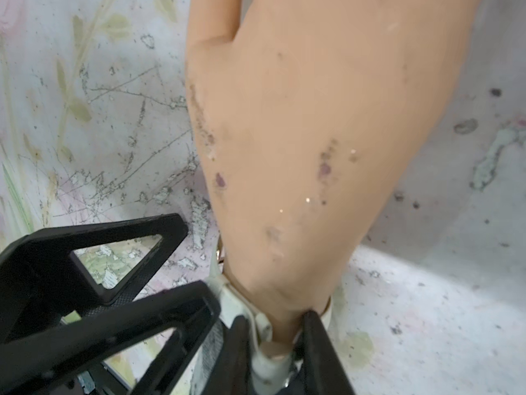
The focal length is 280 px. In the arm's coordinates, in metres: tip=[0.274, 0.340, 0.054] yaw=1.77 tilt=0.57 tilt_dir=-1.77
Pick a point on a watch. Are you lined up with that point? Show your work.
Watch: pixel (265, 362)
Spot straight below the gripper: (273, 329)
Error right in the picture ≈ 0.002 m
Error up in the picture ≈ -0.004 m
Picture right, in the arm's axes = (cos(yaw), sin(yaw)) = (cos(1.77), sin(1.77)) = (-0.198, 0.980)
Picture up, in the arm's axes = (-sin(yaw), cos(yaw)) = (-0.980, -0.198)
Move = error right × picture right + error up × picture up = 0.002 × (-0.198, 0.980) + (-0.004) × (-0.980, -0.198) = (0.004, 0.003) m
Goal = tip + move = (0.274, 0.340) + (0.004, 0.003) = (0.278, 0.343) m
Length of the move = √(0.004² + 0.003²) = 0.005 m
Lined up (within 0.02 m)? 0.005 < 0.02, so yes
